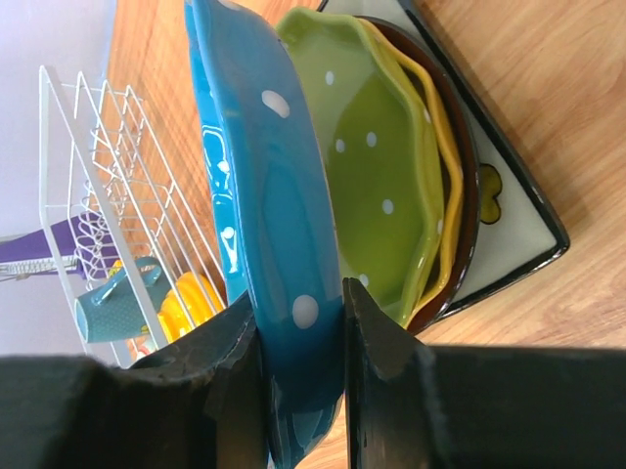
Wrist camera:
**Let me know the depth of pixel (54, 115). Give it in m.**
0.712

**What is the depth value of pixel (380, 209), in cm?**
21.2

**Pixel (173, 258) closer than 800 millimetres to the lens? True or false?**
true

